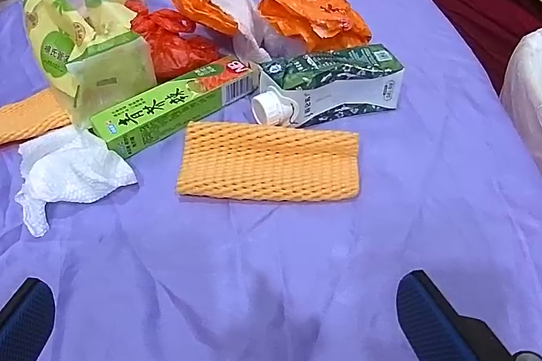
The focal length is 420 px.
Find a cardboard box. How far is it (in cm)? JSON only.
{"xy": [153, 114], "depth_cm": 34.6}
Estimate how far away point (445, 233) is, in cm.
27.0
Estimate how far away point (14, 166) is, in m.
0.362
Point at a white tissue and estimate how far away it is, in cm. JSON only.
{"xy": [66, 164], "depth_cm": 31.8}
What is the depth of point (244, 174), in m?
0.311
